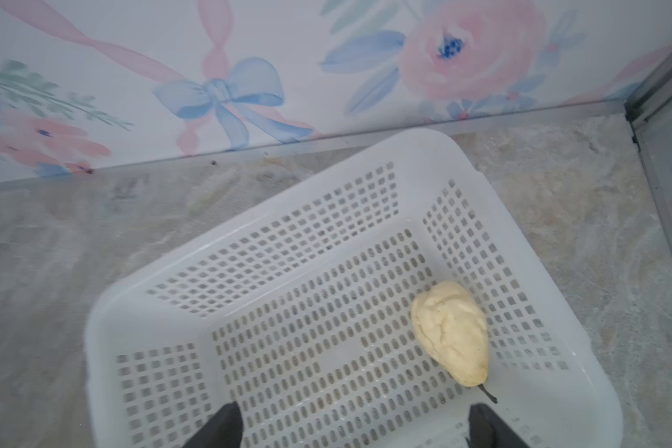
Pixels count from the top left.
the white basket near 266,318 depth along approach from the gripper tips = 20.3 centimetres
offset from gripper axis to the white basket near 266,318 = Left by 10.8 centimetres and down by 12.1 centimetres
